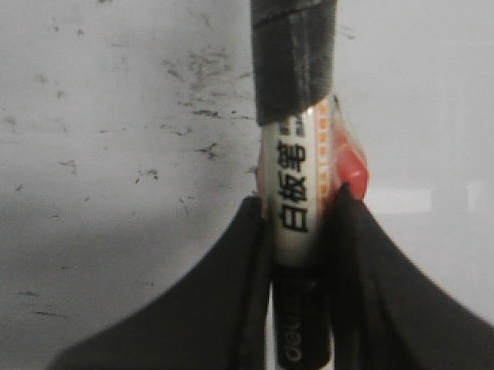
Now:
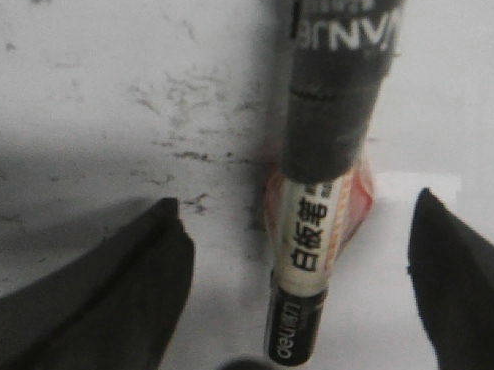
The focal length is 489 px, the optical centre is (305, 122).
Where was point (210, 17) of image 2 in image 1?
[221, 11]
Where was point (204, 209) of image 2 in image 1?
[214, 156]
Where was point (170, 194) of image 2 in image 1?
[189, 143]
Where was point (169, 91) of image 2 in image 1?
[191, 64]
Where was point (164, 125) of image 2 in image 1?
[186, 89]
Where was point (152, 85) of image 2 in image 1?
[178, 60]
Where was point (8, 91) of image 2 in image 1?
[76, 64]
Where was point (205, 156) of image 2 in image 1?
[216, 113]
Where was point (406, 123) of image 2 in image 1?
[359, 87]
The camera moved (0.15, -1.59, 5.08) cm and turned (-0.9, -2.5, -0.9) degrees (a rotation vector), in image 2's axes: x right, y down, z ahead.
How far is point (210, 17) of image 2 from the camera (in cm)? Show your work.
In image 1: (221, 11)
Lens distortion: small
Corrected for the turn = (221, 11) rotated by (0.9, 2.5, 0.9) degrees = (244, 2)
Disparity in x = 244 - 210 = 34 px
Pixels from centre = 244 - 305 = -61 px
Depth = (focal length × move right - pixels from centre × move ahead) / disparity = (489 × 0.15 - (-61) × 5.08) / 34 = (73.35 - (-309.88)) / 34 = 383.23 / 34 = 11.3 cm
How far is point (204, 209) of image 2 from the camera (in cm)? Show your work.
In image 1: (214, 156)
Lens distortion: small
Corrected for the turn = (214, 156) rotated by (0.9, 2.5, 0.9) degrees = (236, 147)
Disparity in y = 147 - 209 = -62 px
Pixels from centre = 147 - 122 = 25 px
Depth = (focal length × move down - pixels from centre × move ahead) / disparity = (489 × (-1.59) - 25 × 5.08) / (-62) = (-777.51 - 127) / (-62) = -904.51 / (-62) = 14.6 cm
